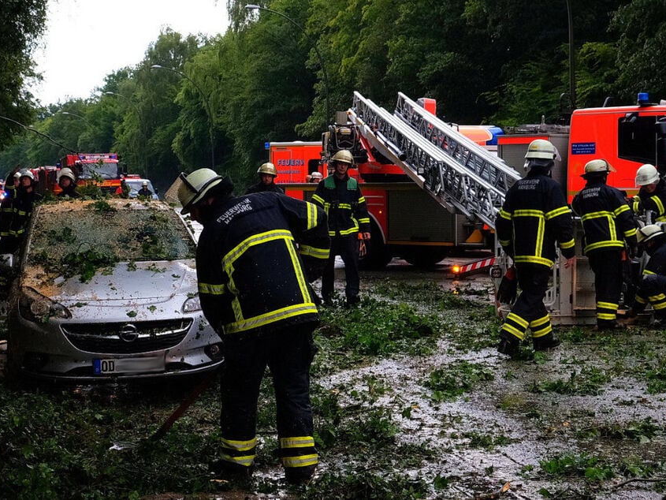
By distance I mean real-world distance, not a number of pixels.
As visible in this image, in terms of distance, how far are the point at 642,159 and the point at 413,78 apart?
24956 millimetres

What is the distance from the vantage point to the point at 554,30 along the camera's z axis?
1215 inches

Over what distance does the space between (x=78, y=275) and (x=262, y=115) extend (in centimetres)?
4591

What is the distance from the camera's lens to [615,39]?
92.8ft

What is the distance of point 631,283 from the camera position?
10.4m

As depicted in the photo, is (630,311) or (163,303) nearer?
(163,303)

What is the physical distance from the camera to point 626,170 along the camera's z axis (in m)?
13.1

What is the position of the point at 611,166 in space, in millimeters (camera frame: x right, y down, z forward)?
(3933, -1175, 13170)

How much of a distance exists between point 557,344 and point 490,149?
9.13 m

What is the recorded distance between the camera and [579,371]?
779 cm

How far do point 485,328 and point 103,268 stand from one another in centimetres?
435

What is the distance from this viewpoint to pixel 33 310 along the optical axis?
6930 millimetres

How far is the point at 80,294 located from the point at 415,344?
11.9ft

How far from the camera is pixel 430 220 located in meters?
16.2

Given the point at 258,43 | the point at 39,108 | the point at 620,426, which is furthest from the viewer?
the point at 258,43

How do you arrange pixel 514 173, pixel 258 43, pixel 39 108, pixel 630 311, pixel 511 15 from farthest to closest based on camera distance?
pixel 258 43 > pixel 511 15 > pixel 39 108 > pixel 514 173 > pixel 630 311

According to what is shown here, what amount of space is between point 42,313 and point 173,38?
6636 centimetres

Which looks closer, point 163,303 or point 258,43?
point 163,303

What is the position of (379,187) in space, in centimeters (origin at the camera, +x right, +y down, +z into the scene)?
(84, -113, 1680)

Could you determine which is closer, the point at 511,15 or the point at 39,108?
the point at 39,108

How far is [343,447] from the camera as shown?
18.4ft

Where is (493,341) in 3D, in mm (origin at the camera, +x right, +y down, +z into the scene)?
(1603, 908, 9287)

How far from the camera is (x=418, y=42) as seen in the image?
3632 centimetres
